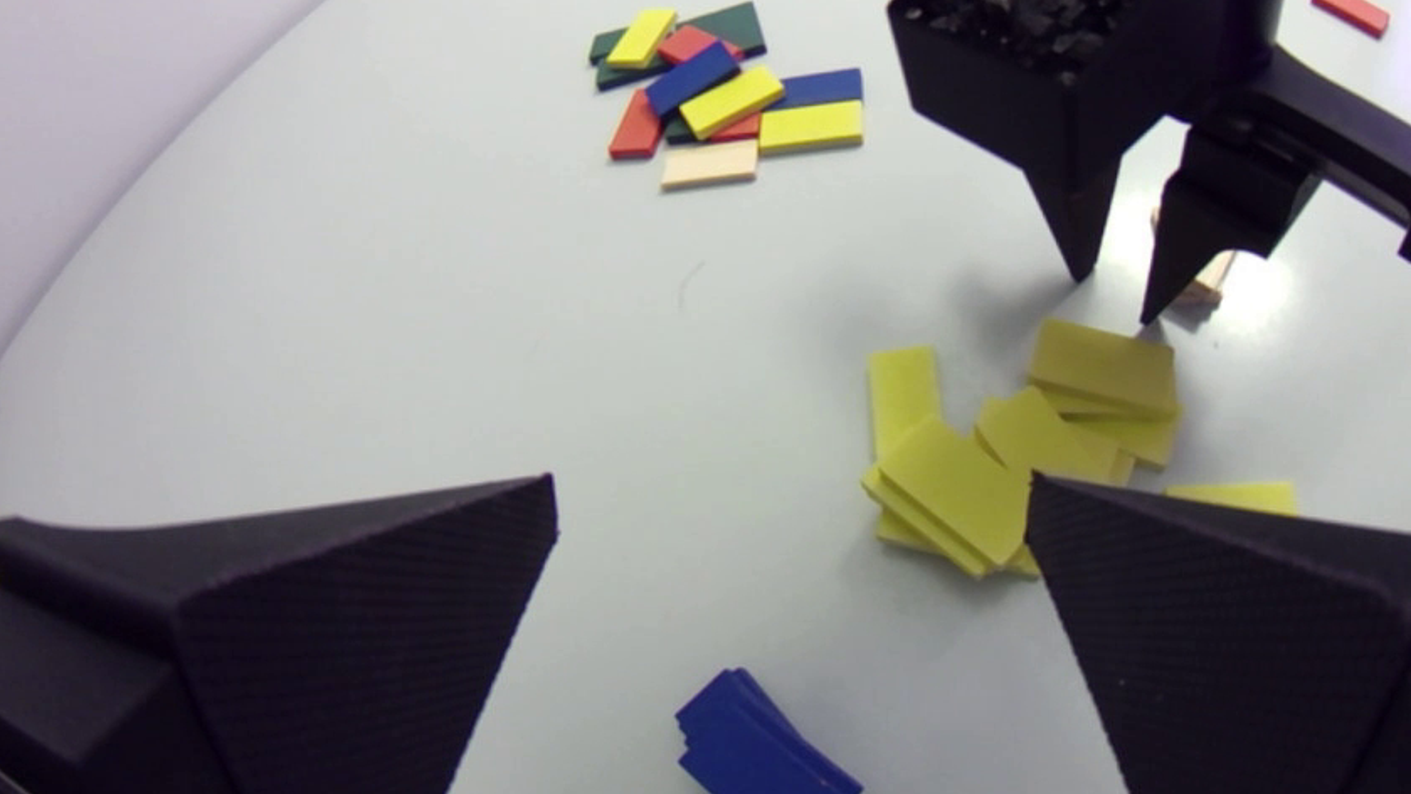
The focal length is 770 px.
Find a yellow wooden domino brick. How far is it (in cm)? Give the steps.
Position in the image: (747, 89)
Endpoints: (689, 125), (774, 77)
Span in the image = sqrt((774 - 689)^2 + (125 - 77)^2) = 98 px
Actual span: about 4.2 cm
Distance = focal length * actual span / span in the image = 770 * 4.2 / 98 = 33.0 cm
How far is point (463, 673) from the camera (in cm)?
7.6
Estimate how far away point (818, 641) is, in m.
0.199
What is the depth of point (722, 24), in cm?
36.2
